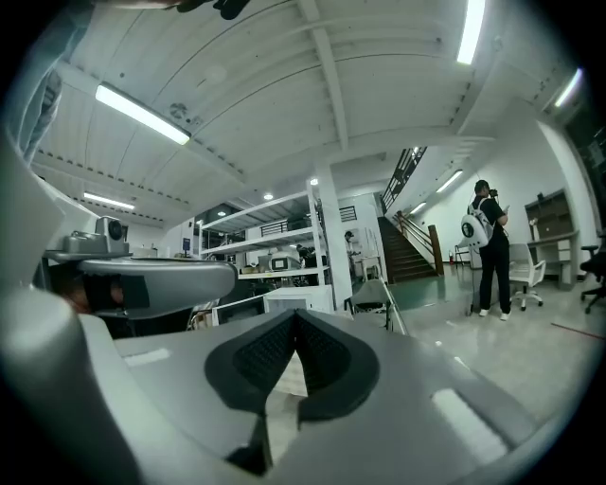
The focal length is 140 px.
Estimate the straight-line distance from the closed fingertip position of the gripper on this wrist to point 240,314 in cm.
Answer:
79.7

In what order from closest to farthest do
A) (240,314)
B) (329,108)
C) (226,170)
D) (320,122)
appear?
(240,314), (329,108), (320,122), (226,170)

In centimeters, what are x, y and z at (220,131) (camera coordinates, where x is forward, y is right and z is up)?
(149.4, -107.0, 146.2)

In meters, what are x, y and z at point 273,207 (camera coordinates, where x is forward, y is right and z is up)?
(1.826, -0.352, 0.423)

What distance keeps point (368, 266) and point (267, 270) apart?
265.2 cm

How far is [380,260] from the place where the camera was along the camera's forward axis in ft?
10.67

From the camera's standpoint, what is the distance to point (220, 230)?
239.3 cm

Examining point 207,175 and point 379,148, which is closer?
point 379,148

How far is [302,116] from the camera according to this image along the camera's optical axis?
1.51m

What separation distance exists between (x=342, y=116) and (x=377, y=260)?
312.7 cm

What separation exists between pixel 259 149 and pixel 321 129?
978 mm

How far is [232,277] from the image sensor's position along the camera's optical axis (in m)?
0.10

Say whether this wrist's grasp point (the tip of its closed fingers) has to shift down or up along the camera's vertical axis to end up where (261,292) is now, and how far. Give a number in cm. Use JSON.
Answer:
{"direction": "down", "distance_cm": 64.1}

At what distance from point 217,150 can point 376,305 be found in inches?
127.49

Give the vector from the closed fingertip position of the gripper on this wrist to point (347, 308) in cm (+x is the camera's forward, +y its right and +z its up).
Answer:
(138.1, 53.7, -71.8)

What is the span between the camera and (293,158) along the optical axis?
2.22 m

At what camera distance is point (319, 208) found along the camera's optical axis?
2032mm

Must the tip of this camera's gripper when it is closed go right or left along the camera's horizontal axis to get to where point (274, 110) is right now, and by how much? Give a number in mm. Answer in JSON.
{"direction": "left", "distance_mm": 309}

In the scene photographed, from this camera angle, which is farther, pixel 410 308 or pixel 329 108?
pixel 410 308

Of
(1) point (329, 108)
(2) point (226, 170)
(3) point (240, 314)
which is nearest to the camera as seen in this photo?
(3) point (240, 314)

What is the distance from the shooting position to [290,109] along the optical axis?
4.547ft

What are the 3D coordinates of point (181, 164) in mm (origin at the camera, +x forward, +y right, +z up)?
(1833, -2004, 1283)

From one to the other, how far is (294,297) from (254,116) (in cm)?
205.0

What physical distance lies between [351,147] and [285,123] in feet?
3.34

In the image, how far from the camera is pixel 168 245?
3729 mm

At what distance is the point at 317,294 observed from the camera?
2.555 feet
